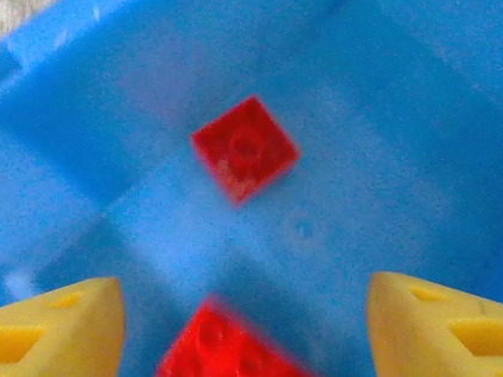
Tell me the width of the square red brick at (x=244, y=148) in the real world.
around 1.3 inches
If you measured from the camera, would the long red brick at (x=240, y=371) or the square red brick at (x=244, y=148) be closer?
the long red brick
